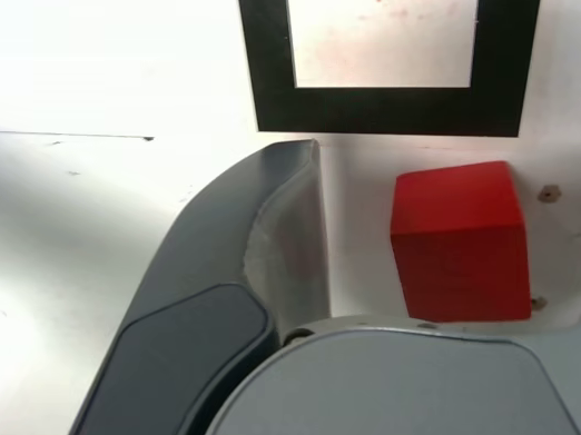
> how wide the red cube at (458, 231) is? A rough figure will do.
4 centimetres
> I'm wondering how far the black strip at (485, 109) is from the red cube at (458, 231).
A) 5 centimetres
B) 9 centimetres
A
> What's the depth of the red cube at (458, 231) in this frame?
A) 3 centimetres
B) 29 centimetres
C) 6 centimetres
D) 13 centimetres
D
